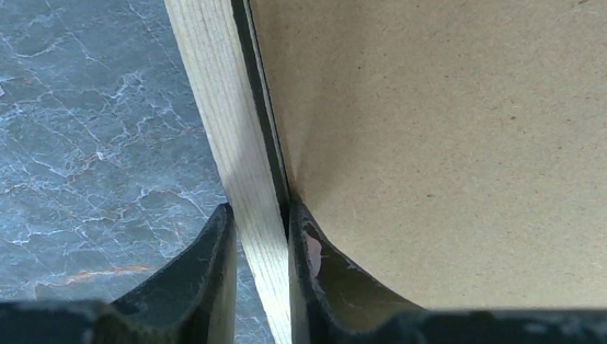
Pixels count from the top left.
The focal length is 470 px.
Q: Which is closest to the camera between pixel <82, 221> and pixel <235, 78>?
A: Pixel <235, 78> is nearer the lens.
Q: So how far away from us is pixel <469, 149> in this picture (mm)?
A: 138mm from the camera.
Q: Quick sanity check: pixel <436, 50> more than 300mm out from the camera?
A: Nope
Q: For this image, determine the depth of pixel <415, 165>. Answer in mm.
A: Somewhere near 145mm.
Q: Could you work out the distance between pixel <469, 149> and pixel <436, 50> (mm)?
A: Close to 34mm.
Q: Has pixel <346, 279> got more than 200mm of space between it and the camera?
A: Nope
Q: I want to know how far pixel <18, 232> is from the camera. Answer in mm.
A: Its depth is about 200mm.
